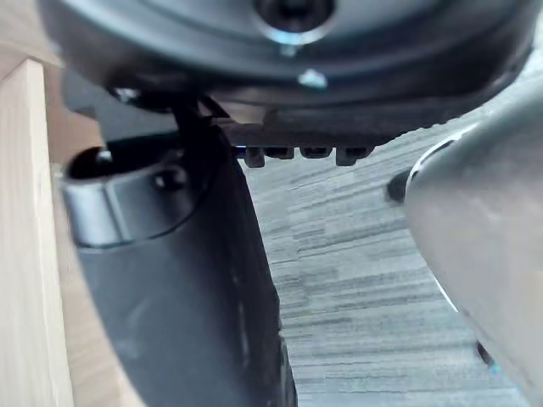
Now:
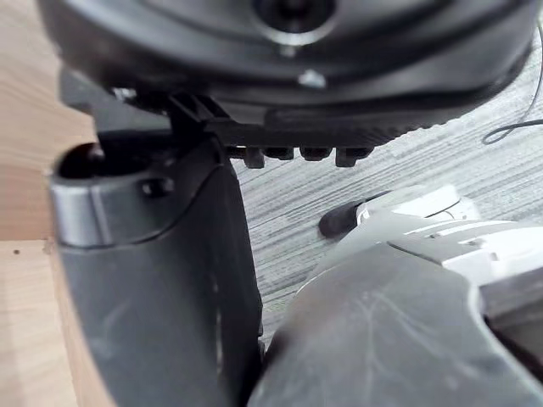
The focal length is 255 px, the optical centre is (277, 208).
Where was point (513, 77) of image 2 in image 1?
on the gripper
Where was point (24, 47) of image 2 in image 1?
out of view
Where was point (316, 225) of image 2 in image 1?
[385, 186]
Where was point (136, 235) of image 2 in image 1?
moved
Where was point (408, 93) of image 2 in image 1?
on the gripper
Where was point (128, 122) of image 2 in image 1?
moved
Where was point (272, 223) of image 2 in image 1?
[338, 179]
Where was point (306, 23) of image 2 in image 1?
on the gripper
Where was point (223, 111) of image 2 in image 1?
on the gripper
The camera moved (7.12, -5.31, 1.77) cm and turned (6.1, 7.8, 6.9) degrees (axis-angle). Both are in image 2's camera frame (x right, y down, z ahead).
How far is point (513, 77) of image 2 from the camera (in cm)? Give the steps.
Match in image 1: it moves with the camera, so can't triangulate
Depth by eye ≈ 5.4 cm
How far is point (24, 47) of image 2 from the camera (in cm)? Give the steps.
Match in image 1: out of view, so can't triangulate
Depth by eye ≈ 28.2 cm
